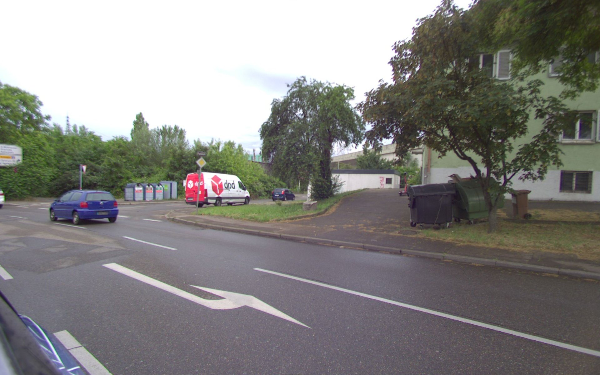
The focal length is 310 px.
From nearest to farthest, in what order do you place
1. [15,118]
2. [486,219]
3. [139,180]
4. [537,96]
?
1. [537,96]
2. [486,219]
3. [15,118]
4. [139,180]

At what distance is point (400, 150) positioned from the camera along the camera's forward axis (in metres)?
9.89

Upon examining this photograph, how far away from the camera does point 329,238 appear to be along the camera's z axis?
30.8 ft

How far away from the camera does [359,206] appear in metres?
15.0

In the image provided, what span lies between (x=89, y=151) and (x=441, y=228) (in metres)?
41.9

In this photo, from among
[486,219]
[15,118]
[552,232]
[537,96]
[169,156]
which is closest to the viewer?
[537,96]

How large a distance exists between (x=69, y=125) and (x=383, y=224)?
51861 mm

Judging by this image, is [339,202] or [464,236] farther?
[339,202]

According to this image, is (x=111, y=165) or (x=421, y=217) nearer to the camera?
(x=421, y=217)

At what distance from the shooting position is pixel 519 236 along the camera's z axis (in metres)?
8.39

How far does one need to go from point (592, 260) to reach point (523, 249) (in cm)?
127

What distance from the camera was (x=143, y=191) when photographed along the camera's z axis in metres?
29.9

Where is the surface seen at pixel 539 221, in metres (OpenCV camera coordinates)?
(7.47, 1.02, 9.52)

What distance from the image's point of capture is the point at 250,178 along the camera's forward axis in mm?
40542

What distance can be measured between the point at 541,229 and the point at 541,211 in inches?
113

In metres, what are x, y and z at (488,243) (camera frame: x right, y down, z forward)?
(4.97, 1.43, 8.02)

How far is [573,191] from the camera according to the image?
1384cm

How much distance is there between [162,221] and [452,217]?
494 inches

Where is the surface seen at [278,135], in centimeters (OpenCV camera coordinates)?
(-101, -293, 1837)

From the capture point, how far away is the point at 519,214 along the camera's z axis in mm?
10226

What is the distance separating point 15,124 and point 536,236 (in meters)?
40.2

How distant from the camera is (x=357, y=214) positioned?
13.2 metres

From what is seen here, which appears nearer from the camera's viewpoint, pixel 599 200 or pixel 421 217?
pixel 421 217
